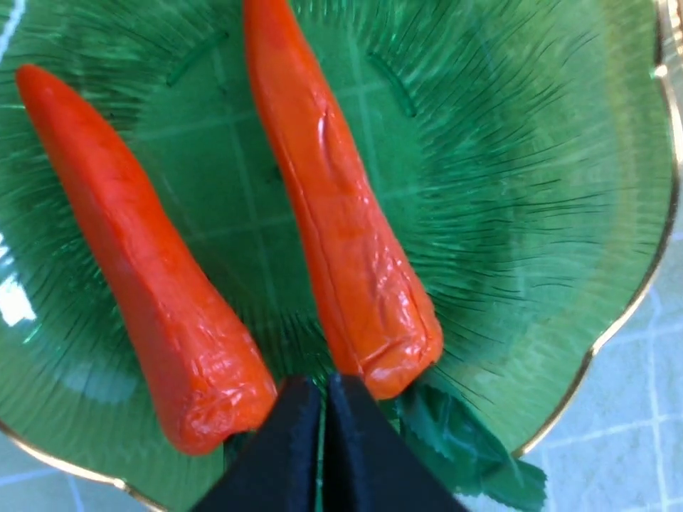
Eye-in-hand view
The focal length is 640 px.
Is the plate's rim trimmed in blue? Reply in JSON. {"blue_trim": false, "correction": "The plate's rim is trimmed in gold."}
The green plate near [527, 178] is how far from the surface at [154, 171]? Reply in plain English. 13.4 cm or so.
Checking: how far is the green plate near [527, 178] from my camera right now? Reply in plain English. 23.6 cm.
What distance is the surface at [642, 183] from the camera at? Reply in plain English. That's 21.9 cm.
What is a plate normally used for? Holding or serving food
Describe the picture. Two red, carrot- or pepper-shaped items with green at their ends lie on a translucent green plate with a scalloped rim, with dark gripper fingers at the bottom edge.
